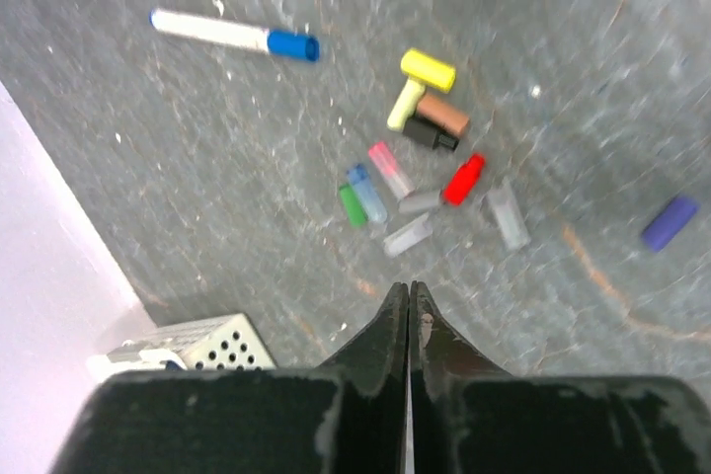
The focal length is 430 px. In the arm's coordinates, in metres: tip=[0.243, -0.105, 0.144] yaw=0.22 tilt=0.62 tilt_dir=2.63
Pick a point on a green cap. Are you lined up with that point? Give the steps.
Green cap: at (357, 217)
Spot straight below the gripper: (516, 175)
Error right in the image ≈ -0.110 m
Error up in the image ≈ -0.047 m
Image right, in the arm's axes = (cos(yaw), sin(yaw)) = (cos(0.22), sin(0.22)) = (0.976, 0.218)
Image up, in the arm's axes = (-sin(yaw), cos(yaw)) = (-0.218, 0.976)
Move = error right × image right + error up × image up = -0.110 × (0.976, 0.218) + (-0.047) × (-0.218, 0.976) = (-0.097, -0.070) m
Target = tip + move = (0.243, -0.105) + (-0.097, -0.070) = (0.146, -0.175) m
Distance to move = √((-0.097)² + (-0.070)²) = 0.120 m
Lined up (within 0.02 m)? 0.120 ≥ 0.02, so no
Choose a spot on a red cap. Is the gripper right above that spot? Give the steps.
Red cap: at (468, 173)
Spot straight below the gripper: (516, 175)
Error right in the image ≈ -0.025 m
Error up in the image ≈ 0.002 m
Image right, in the arm's axes = (cos(yaw), sin(yaw)) = (cos(0.22), sin(0.22)) = (0.976, 0.218)
Image up, in the arm's axes = (-sin(yaw), cos(yaw)) = (-0.218, 0.976)
Move = error right × image right + error up × image up = -0.025 × (0.976, 0.218) + 0.002 × (-0.218, 0.976) = (-0.025, -0.003) m
Target = tip + move = (0.243, -0.105) + (-0.025, -0.003) = (0.218, -0.108) m
Distance to move = √((-0.025)² + (-0.003)²) = 0.025 m
Lined up (within 0.02 m)? 0.025 ≥ 0.02, so no
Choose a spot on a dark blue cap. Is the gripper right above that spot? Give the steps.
Dark blue cap: at (680, 209)
Spot straight below the gripper: (516, 175)
Error right in the image ≈ 0.087 m
Error up in the image ≈ -0.003 m
Image right, in the arm's axes = (cos(yaw), sin(yaw)) = (cos(0.22), sin(0.22)) = (0.976, 0.218)
Image up, in the arm's axes = (-sin(yaw), cos(yaw)) = (-0.218, 0.976)
Move = error right × image right + error up × image up = 0.087 × (0.976, 0.218) + (-0.003) × (-0.218, 0.976) = (0.086, 0.016) m
Target = tip + move = (0.243, -0.105) + (0.086, 0.016) = (0.329, -0.089) m
Distance to move = √(0.086² + 0.016²) = 0.087 m
Lined up (within 0.02 m)? 0.087 ≥ 0.02, so no
